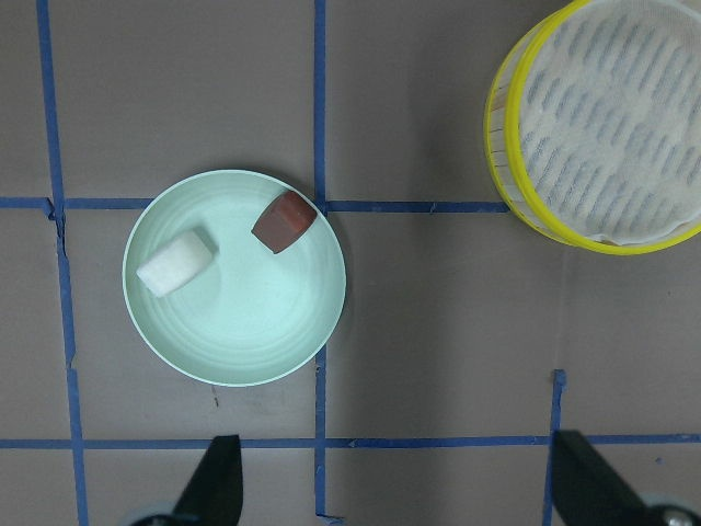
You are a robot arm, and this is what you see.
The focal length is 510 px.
Which way would you flick the reddish-brown bun at <285, 221>, right or left from the camera's view, to shrink its gap to the white bun at <174, 263>?
left

Sorting detections by x ascending, would the white bun at <174, 263> come after or before an object sitting exactly at the image centre?
before

